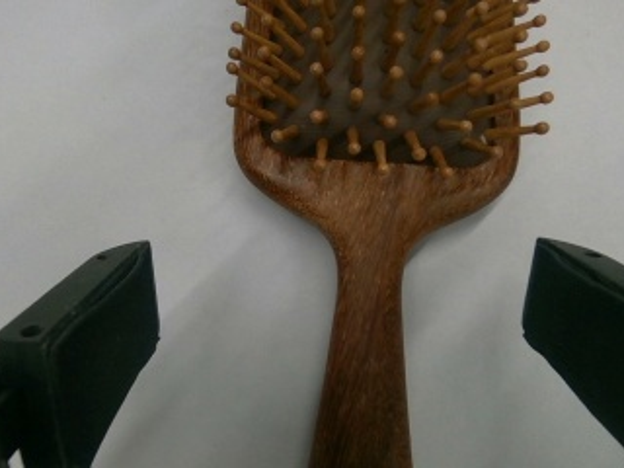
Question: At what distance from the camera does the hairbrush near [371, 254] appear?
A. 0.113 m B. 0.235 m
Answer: A

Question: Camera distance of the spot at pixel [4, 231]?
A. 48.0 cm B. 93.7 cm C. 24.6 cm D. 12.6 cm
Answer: D

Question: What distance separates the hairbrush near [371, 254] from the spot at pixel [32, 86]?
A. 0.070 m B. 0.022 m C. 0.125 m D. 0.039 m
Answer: C

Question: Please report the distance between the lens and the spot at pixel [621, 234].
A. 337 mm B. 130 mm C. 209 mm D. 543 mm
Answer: B

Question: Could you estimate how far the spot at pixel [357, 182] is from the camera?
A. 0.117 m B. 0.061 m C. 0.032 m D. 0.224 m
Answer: A

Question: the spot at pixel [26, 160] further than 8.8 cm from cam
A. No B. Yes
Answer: B

